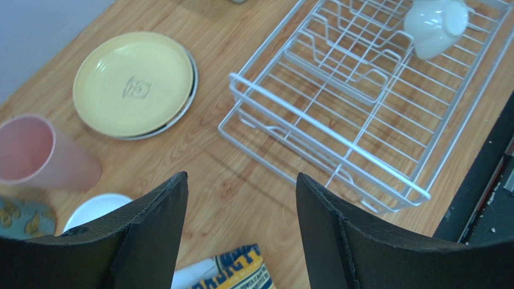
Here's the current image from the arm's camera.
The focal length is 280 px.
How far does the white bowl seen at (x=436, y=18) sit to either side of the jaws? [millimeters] right 261mm
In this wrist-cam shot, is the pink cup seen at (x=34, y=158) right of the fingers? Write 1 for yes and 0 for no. 0
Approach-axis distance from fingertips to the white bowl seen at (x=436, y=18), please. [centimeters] around 29.5cm
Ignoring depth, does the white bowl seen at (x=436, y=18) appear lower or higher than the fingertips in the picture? higher
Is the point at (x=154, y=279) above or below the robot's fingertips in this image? below
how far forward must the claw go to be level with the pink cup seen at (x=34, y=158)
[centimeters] around 15.3cm
